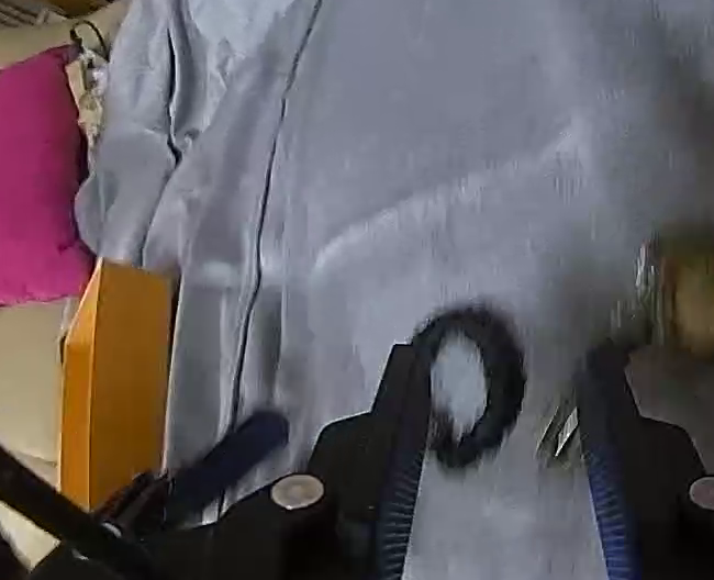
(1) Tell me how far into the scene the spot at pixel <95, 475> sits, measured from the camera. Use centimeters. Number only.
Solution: 43.0
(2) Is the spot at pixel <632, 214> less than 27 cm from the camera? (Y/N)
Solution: Y
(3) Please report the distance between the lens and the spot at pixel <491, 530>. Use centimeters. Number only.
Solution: 18.9
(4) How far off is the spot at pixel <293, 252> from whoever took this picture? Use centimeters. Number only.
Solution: 36.7
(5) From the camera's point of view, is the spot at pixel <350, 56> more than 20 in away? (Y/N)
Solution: N
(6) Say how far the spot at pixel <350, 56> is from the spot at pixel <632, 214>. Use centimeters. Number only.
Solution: 24.6
